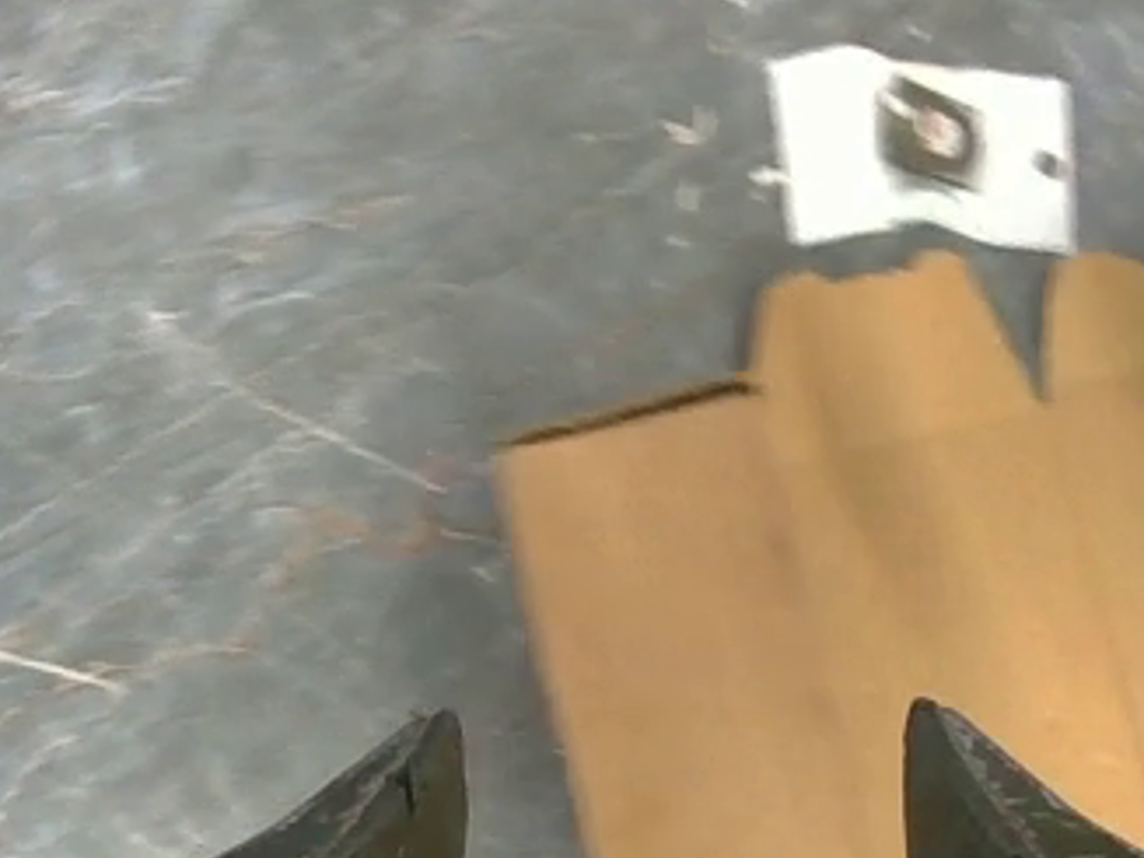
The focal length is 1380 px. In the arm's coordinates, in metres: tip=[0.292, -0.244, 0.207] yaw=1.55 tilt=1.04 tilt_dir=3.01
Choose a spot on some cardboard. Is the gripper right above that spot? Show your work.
Cardboard: pixel (767, 558)
Going straight down, the gripper lands at: (583, 769)
Offset right in the picture ≈ 0.032 m
Offset up in the picture ≈ 0.038 m
Picture right, in the arm's axes = (cos(yaw), sin(yaw)) = (cos(1.55), sin(1.55)) = (0.021, 1.000)
Picture up, in the arm's axes = (-sin(yaw), cos(yaw)) = (-1.000, 0.021)
Move = offset right × picture right + offset up × picture up = 0.032 × (0.021, 1.000) + 0.038 × (-1.000, 0.021) = (-0.037, 0.033) m
Target = tip + move = (0.292, -0.244) + (-0.037, 0.033) = (0.255, -0.211) m
Distance to move = √((-0.037)² + 0.033²) = 0.050 m
Lined up (within 0.02 m)? 0.050 ≥ 0.02, so no
